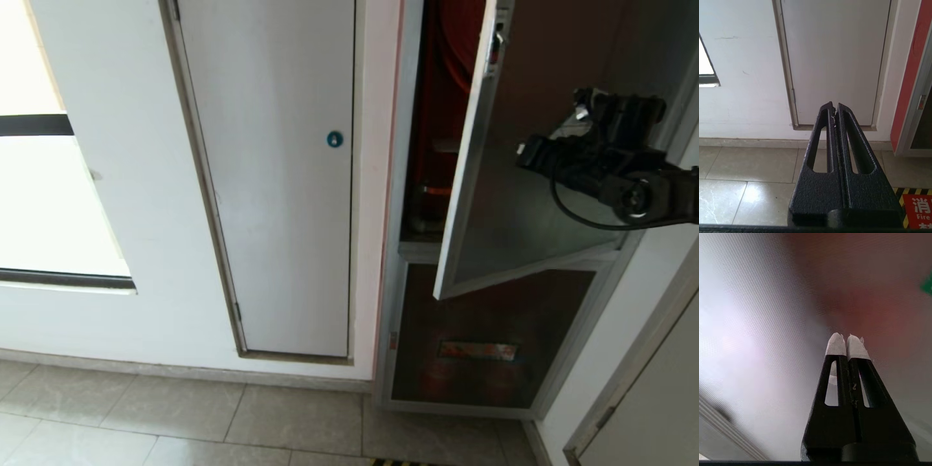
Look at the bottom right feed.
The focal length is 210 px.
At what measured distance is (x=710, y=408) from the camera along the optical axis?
436 mm

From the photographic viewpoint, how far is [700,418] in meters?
0.433

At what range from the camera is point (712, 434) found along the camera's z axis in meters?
0.470

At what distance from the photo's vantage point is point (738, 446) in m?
0.512
